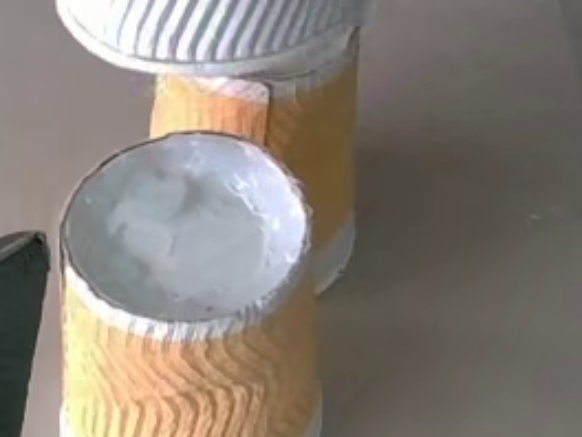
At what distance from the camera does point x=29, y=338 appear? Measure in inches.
Approximately 3.7 in.
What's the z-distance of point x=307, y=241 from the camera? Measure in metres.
Around 0.172 m.
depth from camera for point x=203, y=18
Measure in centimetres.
17.8 cm from the camera.
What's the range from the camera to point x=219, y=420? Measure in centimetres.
It's about 18.6 cm away.
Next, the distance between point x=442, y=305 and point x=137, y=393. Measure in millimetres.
That's roughly 119 mm.
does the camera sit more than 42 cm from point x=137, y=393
Nope
